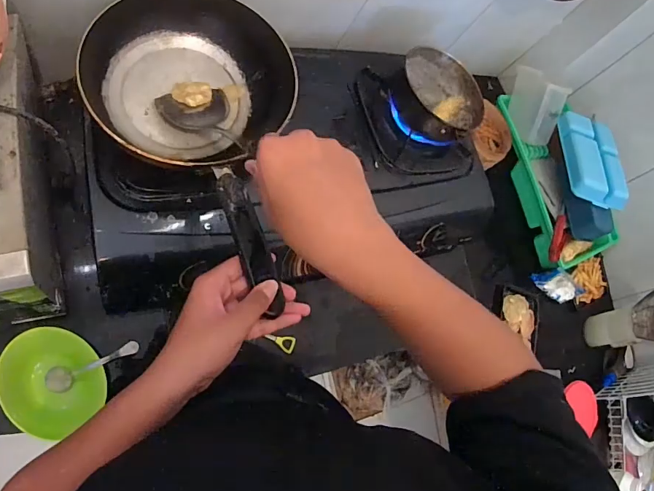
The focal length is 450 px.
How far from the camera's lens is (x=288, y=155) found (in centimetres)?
32.8

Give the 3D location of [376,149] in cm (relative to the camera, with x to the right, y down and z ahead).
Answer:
(8.3, -15.5, 72.7)

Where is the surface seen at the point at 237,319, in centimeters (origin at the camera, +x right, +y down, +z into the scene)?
(-7.5, 6.3, 37.3)

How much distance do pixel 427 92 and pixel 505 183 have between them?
1.410 ft

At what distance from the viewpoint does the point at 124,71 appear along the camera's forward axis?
1.777ft

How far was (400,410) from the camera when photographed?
5.096 ft

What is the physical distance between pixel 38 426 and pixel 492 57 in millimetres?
1232

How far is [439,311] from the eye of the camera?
34.3 cm

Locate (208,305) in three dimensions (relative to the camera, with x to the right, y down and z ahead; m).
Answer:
(-0.102, 0.053, 0.380)

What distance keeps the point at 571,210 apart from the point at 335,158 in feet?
2.742

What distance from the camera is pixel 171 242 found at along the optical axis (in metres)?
0.548

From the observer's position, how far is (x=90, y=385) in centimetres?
54.0

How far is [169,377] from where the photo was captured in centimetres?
34.9

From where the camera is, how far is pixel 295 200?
32.0 cm

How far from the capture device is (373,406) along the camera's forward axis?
1538 mm

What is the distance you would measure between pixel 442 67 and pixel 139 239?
579mm

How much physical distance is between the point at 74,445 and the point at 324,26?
2.524 ft

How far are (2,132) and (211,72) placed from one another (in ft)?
1.076
